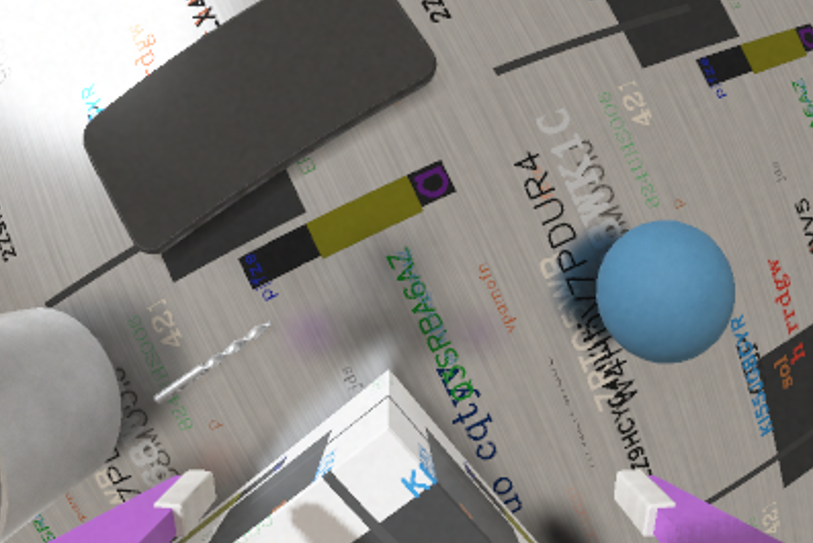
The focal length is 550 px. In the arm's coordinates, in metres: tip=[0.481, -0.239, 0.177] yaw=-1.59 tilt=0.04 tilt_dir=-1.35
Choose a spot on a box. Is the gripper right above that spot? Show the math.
Box: pixel (365, 517)
Spot straight below the gripper: (404, 386)
Error right in the picture ≈ -0.014 m
Error up in the picture ≈ -0.021 m
Picture right, in the arm's axes = (cos(yaw), sin(yaw)) = (cos(-1.59), sin(-1.59)) = (-0.019, -1.000)
Picture up, in the arm's axes = (-sin(yaw), cos(yaw)) = (1.000, -0.019)
Move = error right × picture right + error up × picture up = -0.014 × (-0.019, -1.000) + (-0.021) × (1.000, -0.019) = (-0.021, 0.014) m
Target = tip + move = (0.481, -0.239) + (-0.021, 0.014) = (0.460, -0.225) m
Length of the move = √((-0.021)² + 0.014²) = 0.025 m
Lined up (within 0.02 m)? 0.025 ≥ 0.02, so no
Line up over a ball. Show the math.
Ball: pixel (666, 291)
Spot straight below the gripper: (404, 386)
Error right in the picture ≈ 0.089 m
Error up in the picture ≈ 0.044 m
Picture right, in the arm's axes = (cos(yaw), sin(yaw)) = (cos(-1.59), sin(-1.59)) = (-0.019, -1.000)
Picture up, in the arm's axes = (-sin(yaw), cos(yaw)) = (1.000, -0.019)
Move = error right × picture right + error up × picture up = 0.089 × (-0.019, -1.000) + 0.044 × (1.000, -0.019) = (0.042, -0.090) m
Target = tip + move = (0.481, -0.239) + (0.042, -0.090) = (0.523, -0.329) m
Length of the move = √(0.042² + (-0.090)²) = 0.099 m
Lined up before the move (within 0.02 m)? 0.099 ≥ 0.02, so no
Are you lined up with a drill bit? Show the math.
Drill bit: pixel (209, 363)
Spot straight below the gripper: (404, 386)
Error right in the picture ≈ -0.083 m
Error up in the picture ≈ 0.010 m
Picture right, in the arm's axes = (cos(yaw), sin(yaw)) = (cos(-1.59), sin(-1.59)) = (-0.019, -1.000)
Picture up, in the arm's axes = (-sin(yaw), cos(yaw)) = (1.000, -0.019)
Move = error right × picture right + error up × picture up = -0.083 × (-0.019, -1.000) + 0.010 × (1.000, -0.019) = (0.012, 0.083) m
Target = tip + move = (0.481, -0.239) + (0.012, 0.083) = (0.493, -0.156) m
Length of the move = √(0.012² + 0.083²) = 0.084 m
Lined up (within 0.02 m)? 0.084 ≥ 0.02, so no
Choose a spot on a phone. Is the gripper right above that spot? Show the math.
Phone: pixel (254, 99)
Spot straight below the gripper: (404, 386)
Error right in the picture ≈ -0.061 m
Error up in the picture ≈ 0.121 m
Picture right, in the arm's axes = (cos(yaw), sin(yaw)) = (cos(-1.59), sin(-1.59)) = (-0.019, -1.000)
Picture up, in the arm's axes = (-sin(yaw), cos(yaw)) = (1.000, -0.019)
Move = error right × picture right + error up × picture up = -0.061 × (-0.019, -1.000) + 0.121 × (1.000, -0.019) = (0.122, 0.059) m
Target = tip + move = (0.481, -0.239) + (0.122, 0.059) = (0.603, -0.180) m
Length of the move = √(0.122² + 0.059²) = 0.136 m
Lined up (within 0.02 m)? 0.136 ≥ 0.02, so no
